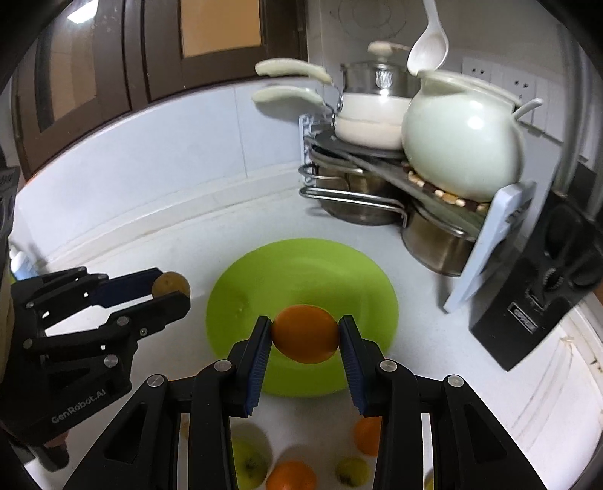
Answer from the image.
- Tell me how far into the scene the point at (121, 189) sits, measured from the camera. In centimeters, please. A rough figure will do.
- 35 cm
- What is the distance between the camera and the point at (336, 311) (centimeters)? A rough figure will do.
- 27 cm
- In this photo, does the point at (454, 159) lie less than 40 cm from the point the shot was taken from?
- yes
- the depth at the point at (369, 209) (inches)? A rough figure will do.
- 15 in
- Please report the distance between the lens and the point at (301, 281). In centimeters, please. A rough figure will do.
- 30 cm
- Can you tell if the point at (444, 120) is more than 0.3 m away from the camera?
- no
